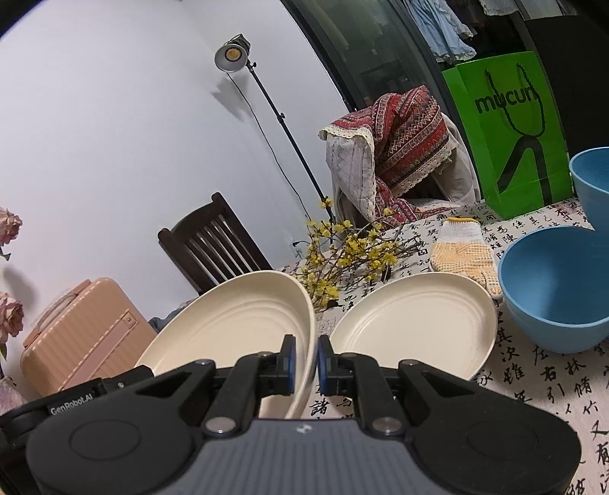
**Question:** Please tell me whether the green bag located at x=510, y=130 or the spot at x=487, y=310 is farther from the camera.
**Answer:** the green bag located at x=510, y=130

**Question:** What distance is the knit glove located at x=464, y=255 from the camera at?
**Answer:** 36.9cm

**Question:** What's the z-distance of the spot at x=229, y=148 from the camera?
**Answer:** 142.8cm

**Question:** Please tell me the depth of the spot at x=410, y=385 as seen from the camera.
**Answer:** 7.5cm

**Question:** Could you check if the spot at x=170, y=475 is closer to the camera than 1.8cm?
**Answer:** nope

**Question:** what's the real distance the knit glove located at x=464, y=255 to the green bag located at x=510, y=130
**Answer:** 23.3cm

